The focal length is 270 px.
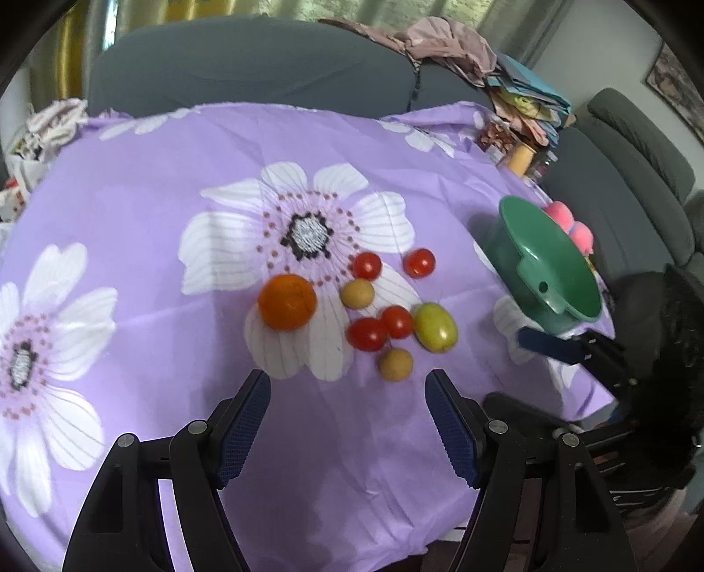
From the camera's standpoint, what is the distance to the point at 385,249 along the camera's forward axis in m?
0.27

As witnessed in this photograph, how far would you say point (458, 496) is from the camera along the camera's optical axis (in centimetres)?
13.5

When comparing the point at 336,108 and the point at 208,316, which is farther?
the point at 336,108

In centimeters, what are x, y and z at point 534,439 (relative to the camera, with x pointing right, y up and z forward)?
(6.2, -4.7, 6.7)

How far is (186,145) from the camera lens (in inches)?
10.55

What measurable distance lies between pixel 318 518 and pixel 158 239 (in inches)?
9.66

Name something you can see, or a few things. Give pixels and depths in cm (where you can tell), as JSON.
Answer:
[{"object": "green bowl", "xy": [534, 258]}, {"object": "grey sofa", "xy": [247, 66]}, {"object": "pink toy", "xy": [567, 224], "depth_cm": 50.9}, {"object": "purple flowered cloth", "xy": [131, 185], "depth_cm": 21.0}, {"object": "green plum", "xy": [435, 328], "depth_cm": 20.7}]

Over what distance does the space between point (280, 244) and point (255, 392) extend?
0.15 m

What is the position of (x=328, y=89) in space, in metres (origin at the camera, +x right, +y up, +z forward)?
(-0.049, 0.450, 0.443)

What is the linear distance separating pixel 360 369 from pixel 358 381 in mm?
10

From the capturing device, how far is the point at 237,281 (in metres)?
0.19

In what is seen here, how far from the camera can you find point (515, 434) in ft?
0.22

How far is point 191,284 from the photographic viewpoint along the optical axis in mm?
166

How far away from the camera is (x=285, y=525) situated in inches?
4.12

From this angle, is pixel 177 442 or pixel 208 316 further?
pixel 208 316

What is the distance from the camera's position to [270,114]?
0.37 meters

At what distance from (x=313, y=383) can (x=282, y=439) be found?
4.8 centimetres

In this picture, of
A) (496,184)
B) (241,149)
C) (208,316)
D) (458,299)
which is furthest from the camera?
(496,184)
